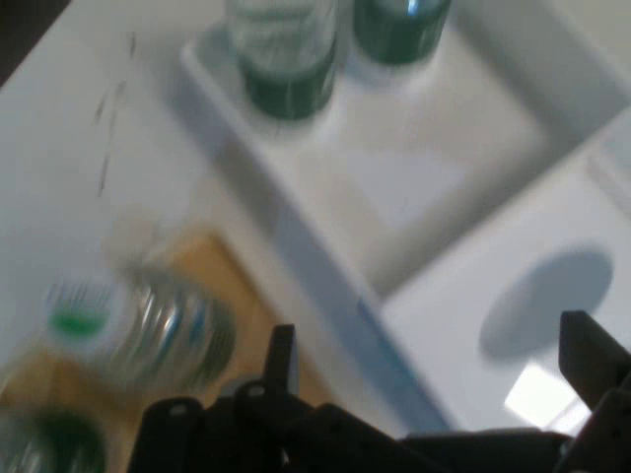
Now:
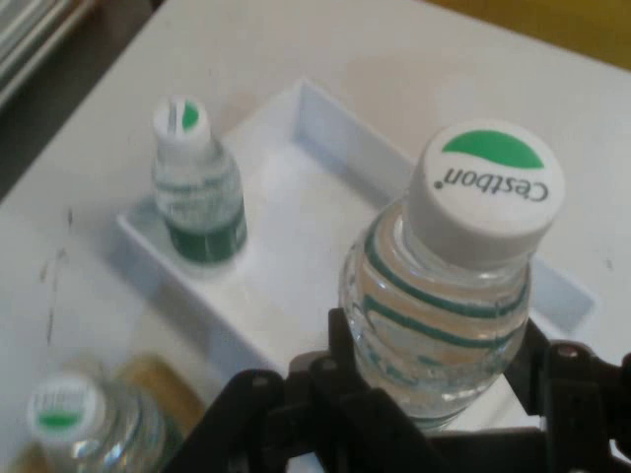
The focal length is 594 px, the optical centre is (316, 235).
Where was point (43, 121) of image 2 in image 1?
out of view
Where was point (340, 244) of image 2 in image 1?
[441, 121]
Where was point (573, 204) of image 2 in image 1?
out of view
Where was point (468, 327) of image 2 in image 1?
out of view
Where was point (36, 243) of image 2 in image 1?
[92, 78]
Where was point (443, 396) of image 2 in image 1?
out of view
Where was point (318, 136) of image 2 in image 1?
out of view
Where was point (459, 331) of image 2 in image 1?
out of view
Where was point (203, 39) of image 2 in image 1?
out of view
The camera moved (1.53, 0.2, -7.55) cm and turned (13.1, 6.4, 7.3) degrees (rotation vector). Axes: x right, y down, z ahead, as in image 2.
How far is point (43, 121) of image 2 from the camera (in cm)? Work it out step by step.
Same point in image 1: out of view, so can't triangulate
Depth ~ 72.8 cm
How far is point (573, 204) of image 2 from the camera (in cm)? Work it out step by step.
Same point in image 1: out of view, so can't triangulate
Depth ~ 56.1 cm
